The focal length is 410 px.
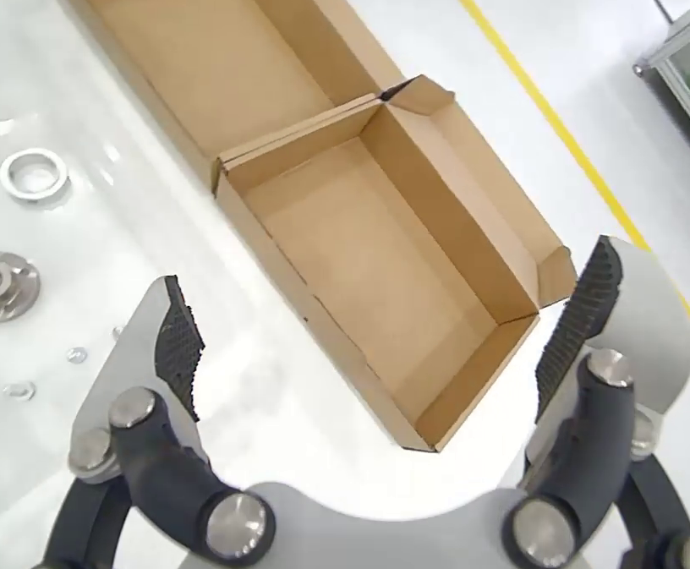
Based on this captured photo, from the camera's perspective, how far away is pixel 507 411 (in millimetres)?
488

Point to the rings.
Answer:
[35, 173]

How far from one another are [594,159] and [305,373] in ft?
6.736

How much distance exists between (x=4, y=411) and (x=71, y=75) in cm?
31.0

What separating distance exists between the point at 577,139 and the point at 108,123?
2057 mm

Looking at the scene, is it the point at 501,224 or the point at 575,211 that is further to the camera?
the point at 575,211

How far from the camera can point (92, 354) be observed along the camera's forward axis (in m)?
0.361

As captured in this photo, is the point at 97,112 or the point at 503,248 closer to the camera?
the point at 97,112

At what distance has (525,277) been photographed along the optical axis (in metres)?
0.499

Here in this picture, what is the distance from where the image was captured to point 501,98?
1718 millimetres

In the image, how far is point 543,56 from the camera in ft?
6.281

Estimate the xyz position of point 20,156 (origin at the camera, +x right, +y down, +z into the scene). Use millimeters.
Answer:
(-281, -110, 367)

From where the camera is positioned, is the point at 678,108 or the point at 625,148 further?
the point at 678,108

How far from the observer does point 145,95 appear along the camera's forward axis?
39.8 centimetres

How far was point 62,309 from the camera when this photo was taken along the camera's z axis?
14.22 inches

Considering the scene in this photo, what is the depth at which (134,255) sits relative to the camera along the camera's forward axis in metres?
0.389

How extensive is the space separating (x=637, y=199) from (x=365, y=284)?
2.119m

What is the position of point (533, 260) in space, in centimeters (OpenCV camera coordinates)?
(29.4, -3.6, 62.0)
